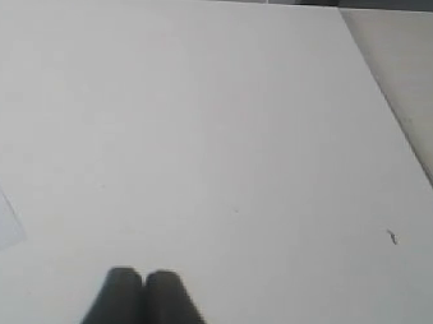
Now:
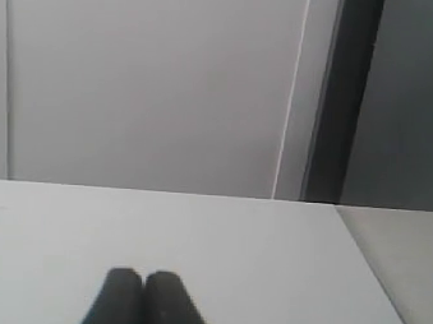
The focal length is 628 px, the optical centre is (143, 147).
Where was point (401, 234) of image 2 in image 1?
[409, 38]
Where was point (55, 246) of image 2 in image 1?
[27, 61]
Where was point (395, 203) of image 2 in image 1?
[400, 2]
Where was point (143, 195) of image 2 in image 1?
[125, 1]
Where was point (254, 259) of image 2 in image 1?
[248, 71]
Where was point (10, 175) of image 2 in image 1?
out of view
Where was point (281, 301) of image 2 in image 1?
[275, 117]
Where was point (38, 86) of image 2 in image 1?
out of view
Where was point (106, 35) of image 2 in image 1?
out of view
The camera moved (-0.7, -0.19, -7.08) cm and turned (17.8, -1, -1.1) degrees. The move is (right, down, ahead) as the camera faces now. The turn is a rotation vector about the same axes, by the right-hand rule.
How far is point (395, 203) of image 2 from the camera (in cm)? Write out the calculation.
In image 1: (400, 2)
Lens distortion: small
Corrected for the turn = (400, 2) rotated by (-17.8, 1, 1.1) degrees = (408, 204)
Parallax in x = 408 − 395 = 13 px
Pixels from centre = 408 − 143 = 265 px
Depth = (focal length × move right − pixels from centre × move ahead) / parallax = (628 × (-0.7) − 265 × (-7.08)) / 13 = (-439.6 − (-1876.2)) / 13 = 1436.6 / 13 = 110.5 cm
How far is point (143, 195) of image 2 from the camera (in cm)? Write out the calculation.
In image 1: (125, 1)
Lens distortion: small
Corrected for the turn = (125, 1) rotated by (-17.8, 1, 1.1) degrees = (137, 199)
Parallax in x = 137 − 143 = -6 px, too small to triangulate
Depth by eye ≈ 79.0 cm
